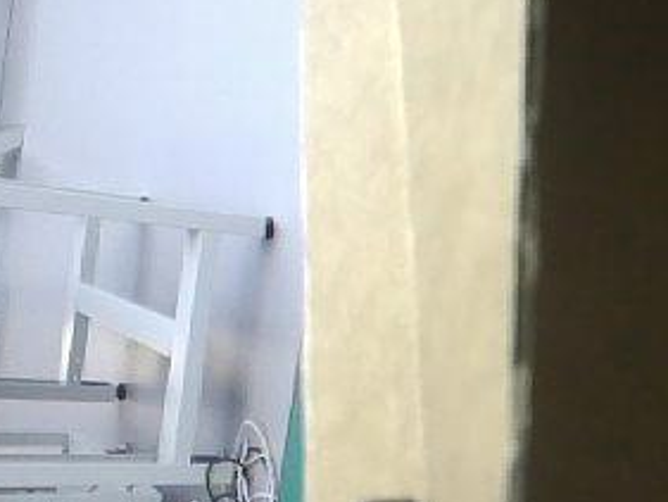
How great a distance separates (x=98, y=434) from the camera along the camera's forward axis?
317.5 centimetres

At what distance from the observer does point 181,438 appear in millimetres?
2647

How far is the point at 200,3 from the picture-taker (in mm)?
2989

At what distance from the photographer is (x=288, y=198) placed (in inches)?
98.20

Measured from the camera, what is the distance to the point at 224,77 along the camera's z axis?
9.247 ft

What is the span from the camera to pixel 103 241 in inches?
129.58

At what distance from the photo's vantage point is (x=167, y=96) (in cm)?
310.1
